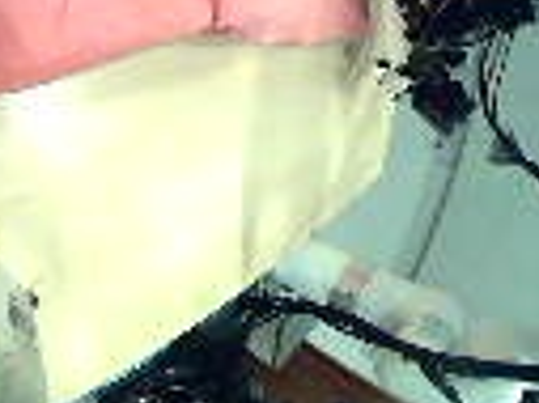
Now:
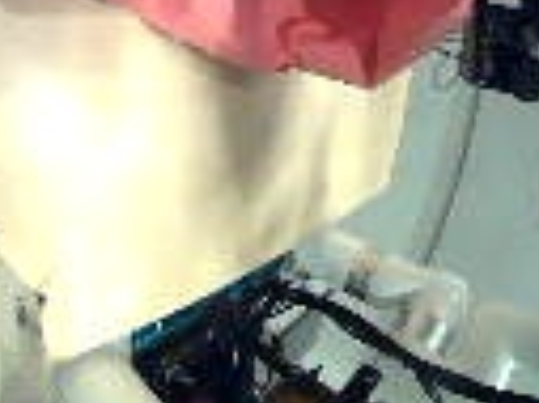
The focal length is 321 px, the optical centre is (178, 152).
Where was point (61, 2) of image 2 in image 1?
out of view
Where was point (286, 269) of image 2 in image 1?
[272, 284]
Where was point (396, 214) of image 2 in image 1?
[398, 185]
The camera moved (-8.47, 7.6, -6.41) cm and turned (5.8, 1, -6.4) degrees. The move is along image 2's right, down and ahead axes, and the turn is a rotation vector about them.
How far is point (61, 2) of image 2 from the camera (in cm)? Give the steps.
Match in image 1: out of view, so can't triangulate
Depth by eye ≈ 17.6 cm
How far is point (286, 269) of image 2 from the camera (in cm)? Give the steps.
Match in image 1: (272, 284)
Lens distortion: too large to triangulate
Depth by eye ≈ 56.7 cm
